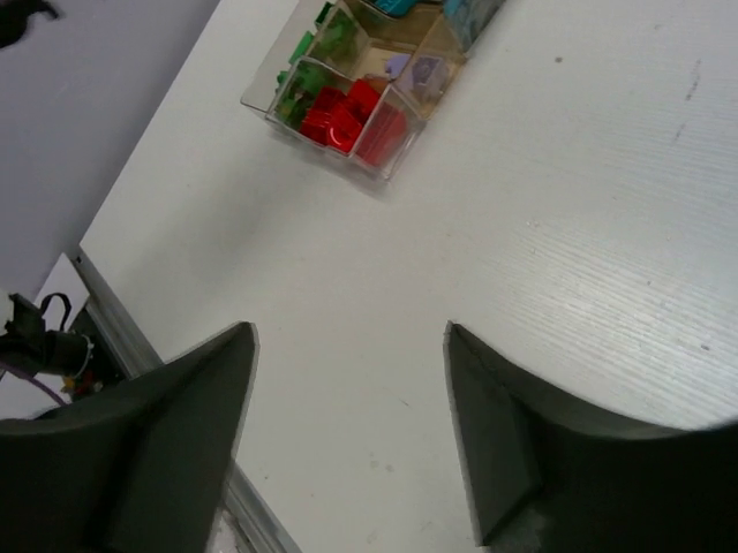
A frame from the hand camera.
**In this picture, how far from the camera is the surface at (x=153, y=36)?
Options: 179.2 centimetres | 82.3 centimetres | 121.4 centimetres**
82.3 centimetres

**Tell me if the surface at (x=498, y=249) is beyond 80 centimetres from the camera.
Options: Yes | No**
No

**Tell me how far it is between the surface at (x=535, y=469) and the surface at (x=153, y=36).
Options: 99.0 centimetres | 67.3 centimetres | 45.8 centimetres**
99.0 centimetres

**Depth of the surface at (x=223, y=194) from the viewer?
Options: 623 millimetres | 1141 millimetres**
623 millimetres

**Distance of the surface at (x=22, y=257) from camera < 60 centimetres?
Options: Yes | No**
No

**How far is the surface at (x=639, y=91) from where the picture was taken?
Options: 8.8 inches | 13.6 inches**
13.6 inches

